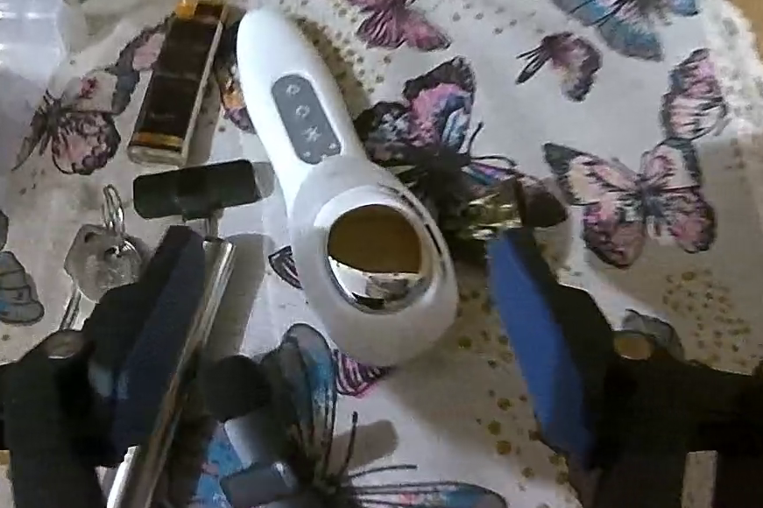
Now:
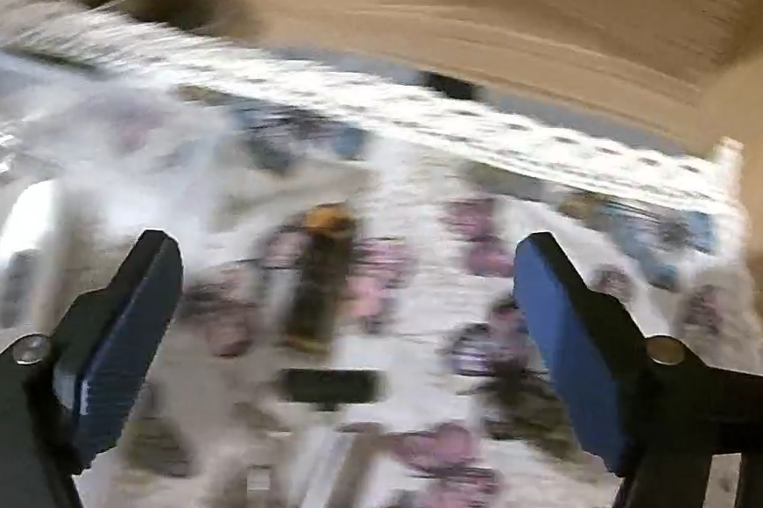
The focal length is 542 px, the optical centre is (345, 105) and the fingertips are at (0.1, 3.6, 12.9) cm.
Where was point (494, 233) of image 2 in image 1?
[403, 4]
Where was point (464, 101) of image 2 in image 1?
out of view
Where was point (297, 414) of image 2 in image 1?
[160, 228]
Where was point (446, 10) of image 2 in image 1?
out of view
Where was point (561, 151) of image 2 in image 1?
out of view
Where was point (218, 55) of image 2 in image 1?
out of view
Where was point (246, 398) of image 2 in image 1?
[102, 216]
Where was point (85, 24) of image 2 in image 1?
out of view
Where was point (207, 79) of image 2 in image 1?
out of view
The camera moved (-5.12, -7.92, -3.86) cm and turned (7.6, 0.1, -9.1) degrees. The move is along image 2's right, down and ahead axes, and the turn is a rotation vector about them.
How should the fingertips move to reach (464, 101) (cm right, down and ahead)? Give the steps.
In image 1: out of view, so can't triangulate
Depth ≈ 32.3 cm
Right of the camera = (x - centre x) * depth / focal length = (464 - 345) * 32.3 / 542 = 7.1 cm
Down from the camera = (y - centre y) * depth / focal length = (101 - 105) * 32.3 / 542 = -0.2 cm
Offset = (right, down, depth) - fingertips = (7.1, -0.2, 32.3) - (0.1, 3.6, 12.9) = (7.0, -3.8, 19.4) cm
Is that point where the fingertips would close? no
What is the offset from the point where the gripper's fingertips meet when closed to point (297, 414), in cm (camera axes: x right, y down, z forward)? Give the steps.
In image 1: (160, 228)
Lens distortion: large, but it mostly cancels out here
With the camera's turn undone = (160, 228) rotated by (-7.6, -0.1, 9.1) degrees = (129, 274)
Parallax in x = 129 - 297 = -168 px
Pixels from centre = 129 - 345 = -216 px
Depth = (focal length * move right - pixels from centre * move ahead) / parallax = (542 * (-5.12) - (-216) * (-3.86)) / (-168) = (-2775.04 - 833.76) / (-168) = -3608.8 / (-168) = 21.5 cm
Right of the camera ≈ -2.2 cm
Down from the camera ≈ 13.9 cm
Offset = (right, down, depth) - fingertips = (-2.2, 13.9, 21.5) - (0.1, 3.6, 12.9) = (-2.3, 10.3, 8.6) cm
Is that point where the fingertips would close? no
